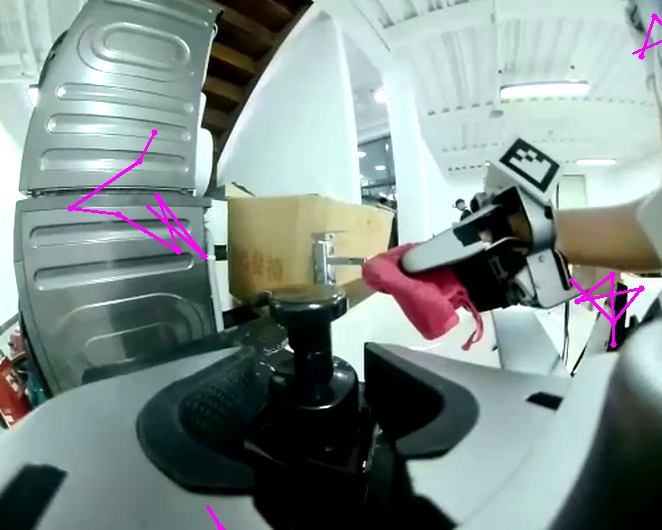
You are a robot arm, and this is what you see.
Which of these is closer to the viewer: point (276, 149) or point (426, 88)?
Point (276, 149).
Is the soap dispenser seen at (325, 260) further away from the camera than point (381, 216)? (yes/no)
no
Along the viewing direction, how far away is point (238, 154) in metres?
Maybe 1.6 meters.
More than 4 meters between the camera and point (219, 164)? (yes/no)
no
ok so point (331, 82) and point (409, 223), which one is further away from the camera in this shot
Point (409, 223) is farther.
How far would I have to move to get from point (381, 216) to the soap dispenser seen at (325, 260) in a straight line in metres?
Approximately 0.4 meters.
